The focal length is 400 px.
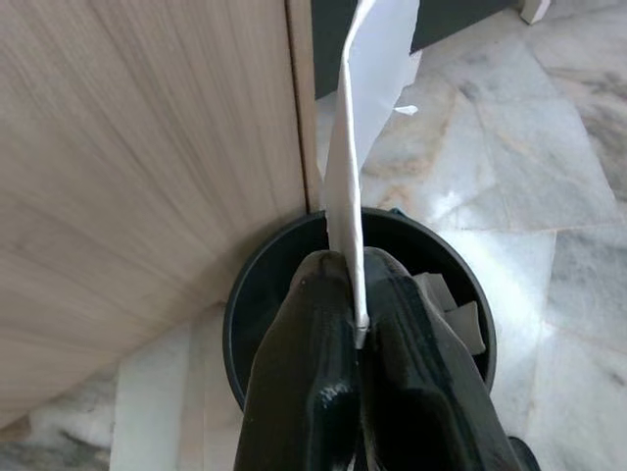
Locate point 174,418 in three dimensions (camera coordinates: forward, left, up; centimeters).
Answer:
(64.5, 22.9, -29.8)

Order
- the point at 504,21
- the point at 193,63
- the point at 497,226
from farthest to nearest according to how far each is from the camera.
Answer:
the point at 504,21 → the point at 497,226 → the point at 193,63

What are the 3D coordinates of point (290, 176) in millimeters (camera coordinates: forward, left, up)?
(417, 25, 64)

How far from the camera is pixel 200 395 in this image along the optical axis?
0.66 m

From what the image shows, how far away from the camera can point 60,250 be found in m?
0.31

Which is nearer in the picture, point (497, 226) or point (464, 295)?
point (464, 295)

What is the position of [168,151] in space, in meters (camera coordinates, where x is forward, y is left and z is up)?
(0.288, 0.106, 0.063)

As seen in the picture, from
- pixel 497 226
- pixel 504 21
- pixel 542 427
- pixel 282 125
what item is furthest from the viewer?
pixel 504 21

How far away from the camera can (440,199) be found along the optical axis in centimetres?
79.0

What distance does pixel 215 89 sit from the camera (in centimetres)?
26.6

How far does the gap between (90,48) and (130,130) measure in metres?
0.06

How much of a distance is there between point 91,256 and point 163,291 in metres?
0.14

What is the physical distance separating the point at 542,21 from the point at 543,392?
881mm

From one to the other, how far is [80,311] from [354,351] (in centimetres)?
42.1

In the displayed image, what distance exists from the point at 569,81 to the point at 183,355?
3.340ft

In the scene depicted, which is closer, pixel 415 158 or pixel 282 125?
pixel 282 125

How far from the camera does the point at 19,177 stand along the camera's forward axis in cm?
23.5

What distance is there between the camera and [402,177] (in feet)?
2.66

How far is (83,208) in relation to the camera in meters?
0.28

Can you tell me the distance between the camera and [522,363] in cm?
66.3

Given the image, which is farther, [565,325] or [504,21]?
[504,21]

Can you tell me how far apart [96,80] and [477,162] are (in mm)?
768

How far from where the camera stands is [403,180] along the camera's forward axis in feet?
2.66
